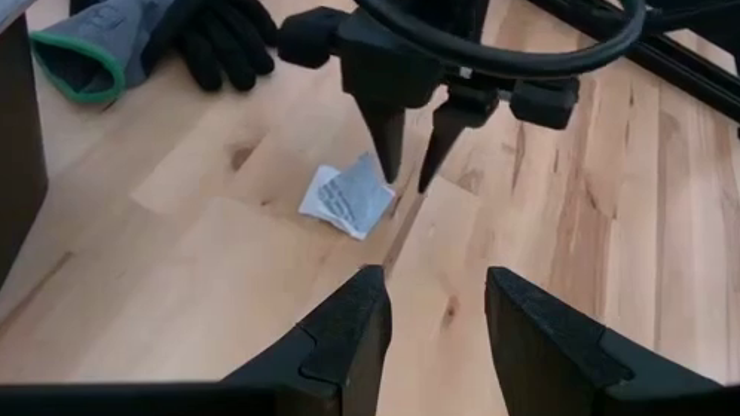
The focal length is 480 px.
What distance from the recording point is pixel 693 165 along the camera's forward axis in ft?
1.779

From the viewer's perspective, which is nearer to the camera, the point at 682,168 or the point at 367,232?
the point at 367,232

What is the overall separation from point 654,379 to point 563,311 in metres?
0.023

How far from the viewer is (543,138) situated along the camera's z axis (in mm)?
481

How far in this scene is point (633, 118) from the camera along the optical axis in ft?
1.826

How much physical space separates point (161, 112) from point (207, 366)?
190mm

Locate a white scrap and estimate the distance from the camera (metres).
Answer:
(348, 196), 0.361 metres

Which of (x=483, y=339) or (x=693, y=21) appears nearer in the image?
(x=483, y=339)

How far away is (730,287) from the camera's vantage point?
17.68 inches

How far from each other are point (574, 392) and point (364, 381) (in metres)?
0.031

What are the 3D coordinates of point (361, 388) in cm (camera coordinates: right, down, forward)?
(-0.1, 2.8, 7.5)

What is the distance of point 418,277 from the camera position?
1.150 ft

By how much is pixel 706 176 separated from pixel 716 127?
0.119 metres

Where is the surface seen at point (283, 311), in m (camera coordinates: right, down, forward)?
(-0.055, 0.065, 0.308)

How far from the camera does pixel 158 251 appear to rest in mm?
305

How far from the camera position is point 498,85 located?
10.66 inches

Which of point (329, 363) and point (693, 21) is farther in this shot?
point (693, 21)

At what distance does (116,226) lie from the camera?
306 millimetres
